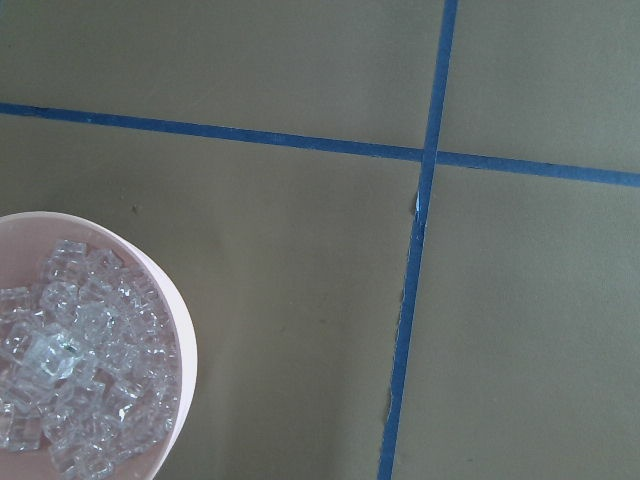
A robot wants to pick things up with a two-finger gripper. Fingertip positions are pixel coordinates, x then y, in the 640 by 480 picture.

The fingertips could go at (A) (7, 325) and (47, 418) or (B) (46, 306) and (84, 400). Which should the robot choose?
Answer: B

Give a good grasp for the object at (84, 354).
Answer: [[43, 316], [80, 388]]

